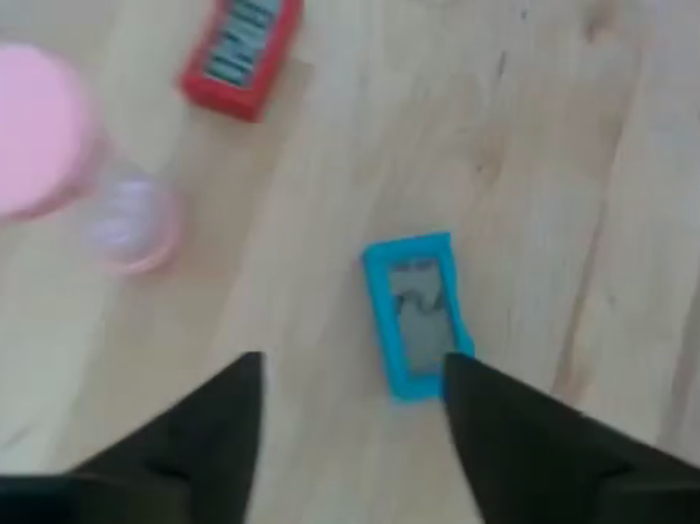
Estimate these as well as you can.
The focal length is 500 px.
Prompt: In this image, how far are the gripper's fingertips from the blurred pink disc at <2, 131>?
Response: 3.9 inches

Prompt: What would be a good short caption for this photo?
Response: A gripper hovers over small colourful objects on a wooden surface.

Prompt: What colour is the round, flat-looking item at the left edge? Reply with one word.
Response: Pink

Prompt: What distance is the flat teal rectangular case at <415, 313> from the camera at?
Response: 8.1 inches

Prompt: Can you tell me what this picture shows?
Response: Two dark gripper fingers reach over a pale wooden surface holding a blue-framed rectangular object, a red block-like object with a grey face, a round pink item and a small pale, blurry item.

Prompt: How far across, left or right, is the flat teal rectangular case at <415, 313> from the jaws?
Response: 1.4 inches right

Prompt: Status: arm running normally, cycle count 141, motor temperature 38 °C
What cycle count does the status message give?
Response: The status message gives a cycle count of 141.

